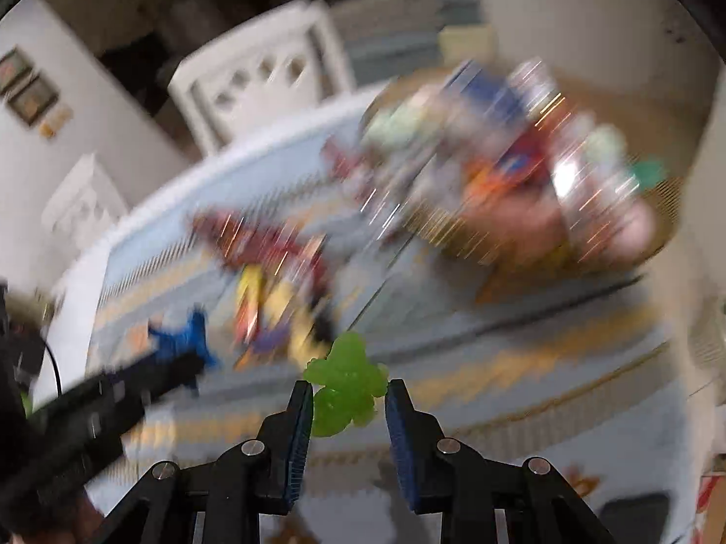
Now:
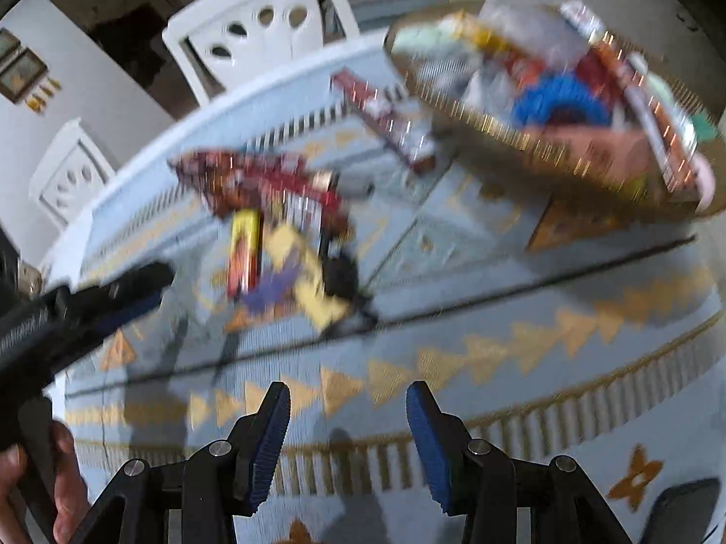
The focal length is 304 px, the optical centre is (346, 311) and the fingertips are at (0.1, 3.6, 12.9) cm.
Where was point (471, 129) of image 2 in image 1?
[421, 214]
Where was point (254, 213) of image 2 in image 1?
[257, 274]
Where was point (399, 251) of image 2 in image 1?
[372, 305]
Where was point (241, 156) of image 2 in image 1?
[248, 220]
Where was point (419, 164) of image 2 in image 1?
[385, 238]
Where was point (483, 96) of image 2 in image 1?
[434, 179]
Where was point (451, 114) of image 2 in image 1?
[405, 202]
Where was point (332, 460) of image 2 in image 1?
[315, 469]
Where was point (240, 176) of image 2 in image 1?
[247, 238]
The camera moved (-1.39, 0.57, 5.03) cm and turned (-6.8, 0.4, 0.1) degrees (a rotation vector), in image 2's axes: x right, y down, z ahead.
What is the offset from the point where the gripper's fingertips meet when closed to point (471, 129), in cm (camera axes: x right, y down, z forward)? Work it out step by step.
In image 1: (421, 214)
Lens distortion: too large to triangulate
Depth ≈ 11.3 cm
Right of the camera ≈ 5.8 cm
Down from the camera ≈ -8.4 cm
Offset = (right, down, depth) - fingertips = (5.8, -8.4, 11.3) - (0.1, 3.6, 12.9) = (5.7, -12.0, -1.6) cm
If I closed now, would that point be between the fingertips? no
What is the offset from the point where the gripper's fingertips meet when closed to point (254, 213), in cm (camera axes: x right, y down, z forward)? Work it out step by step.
In image 1: (257, 274)
Lens distortion: too large to triangulate
Depth ≈ 22.0 cm
Right of the camera ≈ -7.2 cm
Down from the camera ≈ -7.6 cm
Offset = (right, down, depth) - fingertips = (-7.2, -7.6, 22.0) - (0.1, 3.6, 12.9) = (-7.3, -11.2, 9.1) cm
If I closed now, would that point be between the fingertips? no
